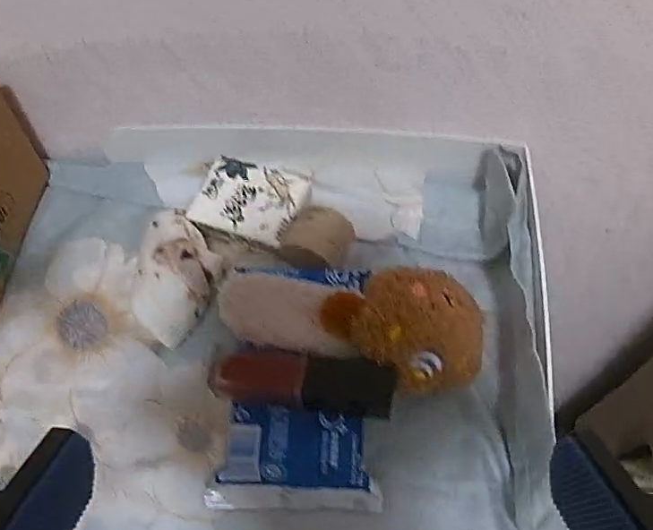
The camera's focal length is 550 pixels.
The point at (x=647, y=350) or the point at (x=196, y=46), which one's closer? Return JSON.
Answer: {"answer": "point at (x=196, y=46)"}
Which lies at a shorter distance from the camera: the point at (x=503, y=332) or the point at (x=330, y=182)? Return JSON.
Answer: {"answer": "point at (x=503, y=332)"}
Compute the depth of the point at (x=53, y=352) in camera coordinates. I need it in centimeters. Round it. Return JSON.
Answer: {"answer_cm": 29}
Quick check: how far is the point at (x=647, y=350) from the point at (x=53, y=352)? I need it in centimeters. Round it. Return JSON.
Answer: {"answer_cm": 52}
